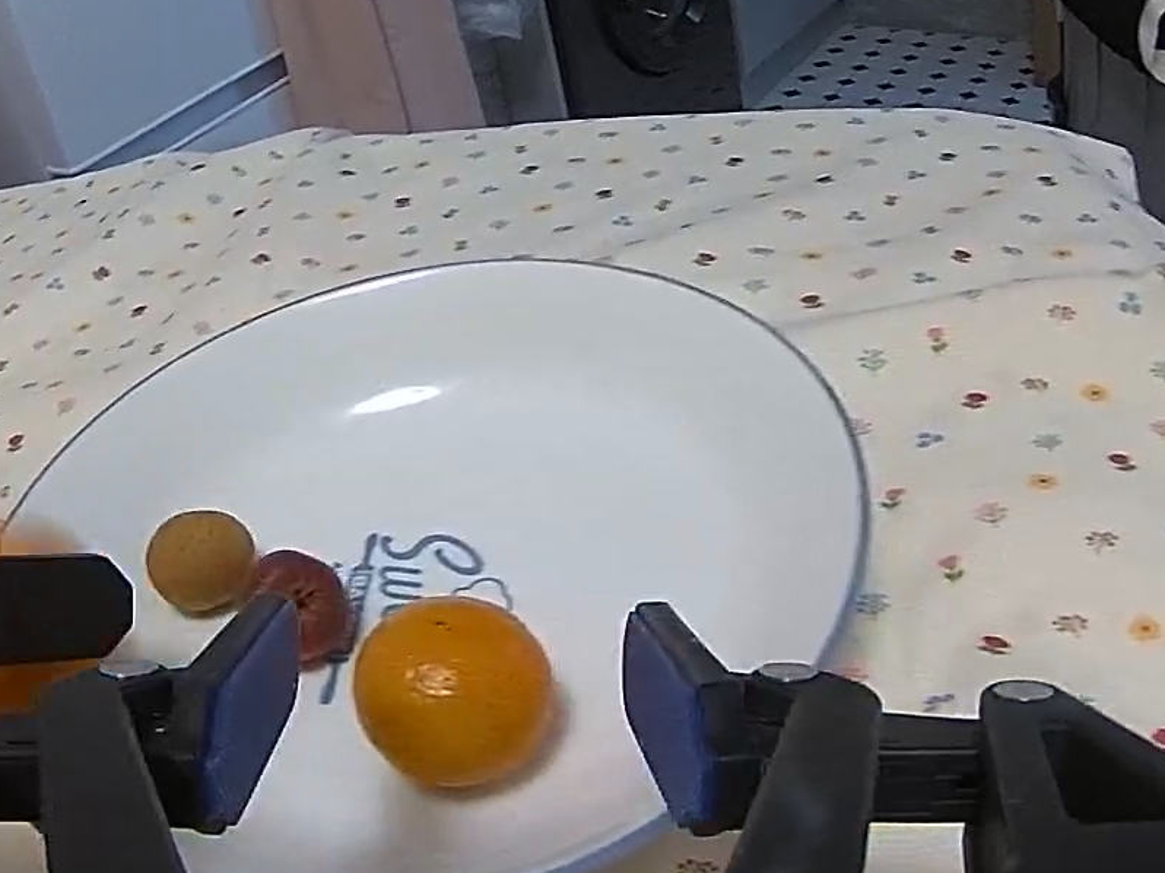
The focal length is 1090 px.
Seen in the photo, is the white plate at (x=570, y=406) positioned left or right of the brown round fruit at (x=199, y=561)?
right

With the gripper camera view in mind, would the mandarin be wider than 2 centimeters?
yes

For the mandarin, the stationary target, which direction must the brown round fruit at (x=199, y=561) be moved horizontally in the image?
right

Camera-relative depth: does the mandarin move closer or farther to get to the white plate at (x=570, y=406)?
farther

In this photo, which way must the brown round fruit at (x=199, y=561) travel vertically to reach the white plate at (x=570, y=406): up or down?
up

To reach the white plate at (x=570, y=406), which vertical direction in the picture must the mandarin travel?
up

